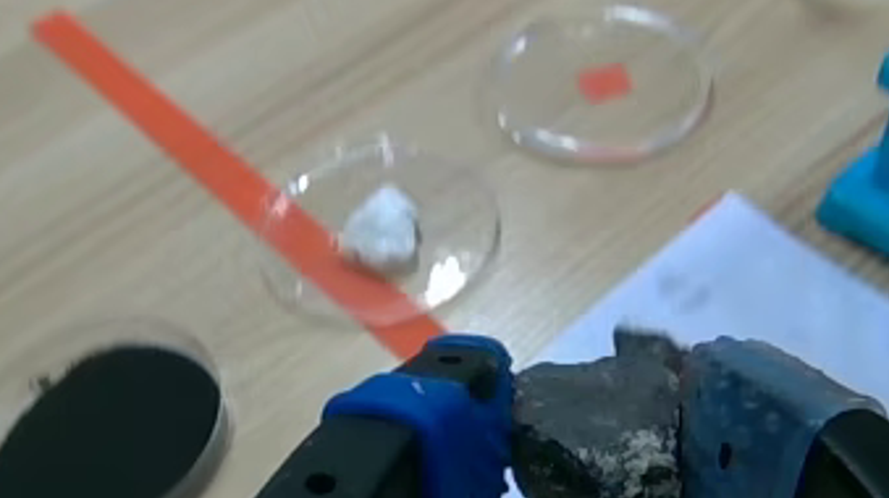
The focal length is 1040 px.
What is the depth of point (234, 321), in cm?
36.7
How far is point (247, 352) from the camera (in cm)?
35.8
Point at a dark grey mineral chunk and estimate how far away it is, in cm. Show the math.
Location: (596, 446)
Endpoints: (514, 429), (676, 436)
Size in the image = sqrt((676 - 514)**2 + (436 - 429)**2) = 162 px
Actual size ~ 2.3 cm
Distance from the camera = focal length * actual size / size in the image = 1040 * 2.3 / 162 = 14.8 cm
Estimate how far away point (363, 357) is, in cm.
35.3
